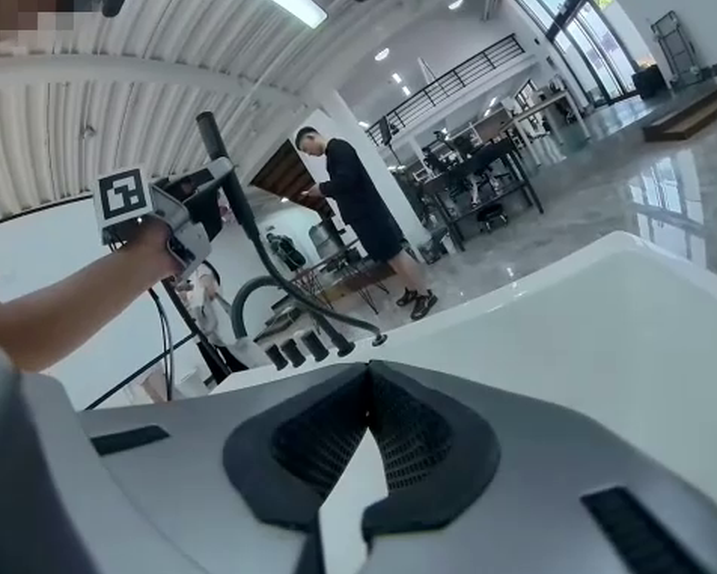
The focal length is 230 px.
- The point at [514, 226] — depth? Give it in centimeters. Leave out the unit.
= 203.1
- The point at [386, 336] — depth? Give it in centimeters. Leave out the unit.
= 56.9
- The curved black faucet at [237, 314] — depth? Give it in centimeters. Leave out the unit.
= 44.9
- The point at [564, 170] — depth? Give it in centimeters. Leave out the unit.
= 183.0
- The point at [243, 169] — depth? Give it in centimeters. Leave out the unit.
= 341.2
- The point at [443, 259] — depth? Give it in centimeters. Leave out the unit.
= 253.6
